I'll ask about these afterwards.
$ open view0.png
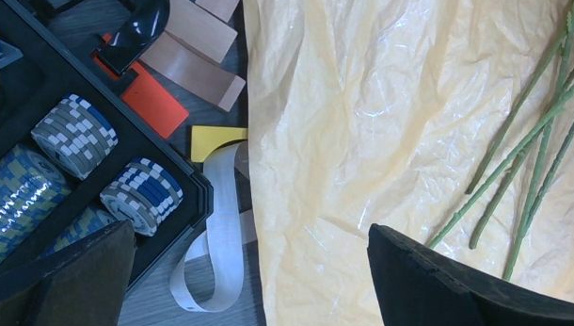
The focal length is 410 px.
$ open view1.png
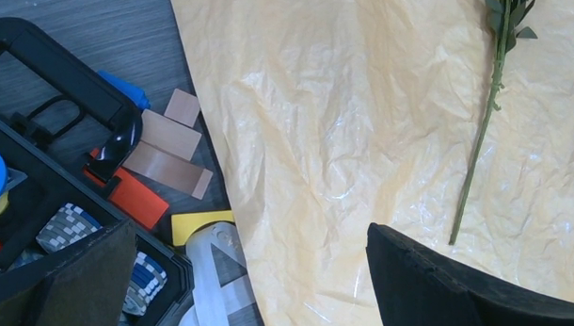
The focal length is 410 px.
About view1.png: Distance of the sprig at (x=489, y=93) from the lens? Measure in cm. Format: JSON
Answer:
{"estimate_cm": 41.9}
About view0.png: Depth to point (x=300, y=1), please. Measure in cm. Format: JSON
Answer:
{"estimate_cm": 26.8}
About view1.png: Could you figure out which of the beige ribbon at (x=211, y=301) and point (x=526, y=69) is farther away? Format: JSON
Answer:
{"estimate": "point (x=526, y=69)"}
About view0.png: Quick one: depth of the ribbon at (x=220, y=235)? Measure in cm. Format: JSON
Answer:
{"estimate_cm": 29.2}
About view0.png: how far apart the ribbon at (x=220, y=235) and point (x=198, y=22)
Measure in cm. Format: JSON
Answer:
{"estimate_cm": 14.7}
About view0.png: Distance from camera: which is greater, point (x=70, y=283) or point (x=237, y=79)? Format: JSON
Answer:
{"estimate": "point (x=237, y=79)"}
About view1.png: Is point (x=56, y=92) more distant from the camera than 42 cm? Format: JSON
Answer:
{"estimate": false}
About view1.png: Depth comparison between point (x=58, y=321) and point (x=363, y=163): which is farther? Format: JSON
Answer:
{"estimate": "point (x=363, y=163)"}
